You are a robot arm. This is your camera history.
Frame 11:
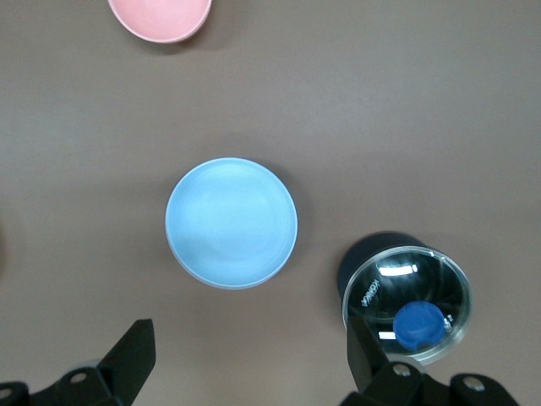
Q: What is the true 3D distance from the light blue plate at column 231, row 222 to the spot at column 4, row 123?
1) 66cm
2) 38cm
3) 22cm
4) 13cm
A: 2) 38cm
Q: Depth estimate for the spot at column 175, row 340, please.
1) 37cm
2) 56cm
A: 2) 56cm
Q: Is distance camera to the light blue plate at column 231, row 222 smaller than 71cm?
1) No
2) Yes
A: 2) Yes
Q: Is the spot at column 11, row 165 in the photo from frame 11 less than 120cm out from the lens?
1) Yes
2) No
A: 1) Yes
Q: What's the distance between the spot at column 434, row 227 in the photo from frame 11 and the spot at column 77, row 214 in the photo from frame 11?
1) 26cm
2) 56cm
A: 2) 56cm
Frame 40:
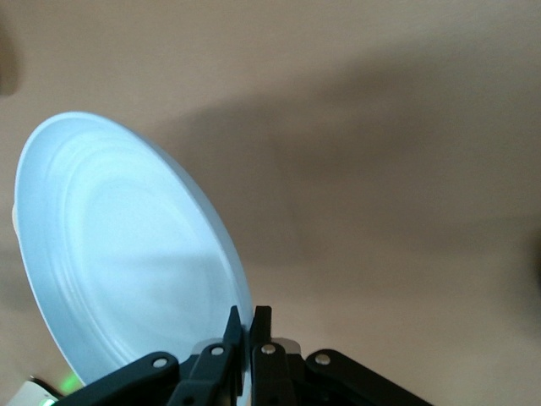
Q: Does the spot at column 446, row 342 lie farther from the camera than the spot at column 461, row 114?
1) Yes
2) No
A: 1) Yes
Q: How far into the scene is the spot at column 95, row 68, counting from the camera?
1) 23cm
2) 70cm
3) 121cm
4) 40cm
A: 4) 40cm
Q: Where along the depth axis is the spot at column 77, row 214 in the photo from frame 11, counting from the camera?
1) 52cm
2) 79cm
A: 1) 52cm
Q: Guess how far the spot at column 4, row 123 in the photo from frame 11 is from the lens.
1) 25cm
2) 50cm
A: 2) 50cm
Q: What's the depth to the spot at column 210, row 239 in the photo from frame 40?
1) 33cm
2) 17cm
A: 2) 17cm
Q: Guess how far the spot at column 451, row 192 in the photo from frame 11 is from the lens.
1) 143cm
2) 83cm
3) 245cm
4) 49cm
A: 4) 49cm
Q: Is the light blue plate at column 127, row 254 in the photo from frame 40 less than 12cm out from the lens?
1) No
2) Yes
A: 1) No
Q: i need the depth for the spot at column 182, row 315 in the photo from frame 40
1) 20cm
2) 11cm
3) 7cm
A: 1) 20cm
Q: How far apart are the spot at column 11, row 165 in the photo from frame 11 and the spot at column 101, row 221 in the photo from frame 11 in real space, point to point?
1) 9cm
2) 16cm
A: 2) 16cm
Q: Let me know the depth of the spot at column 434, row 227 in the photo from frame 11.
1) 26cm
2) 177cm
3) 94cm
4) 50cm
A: 4) 50cm
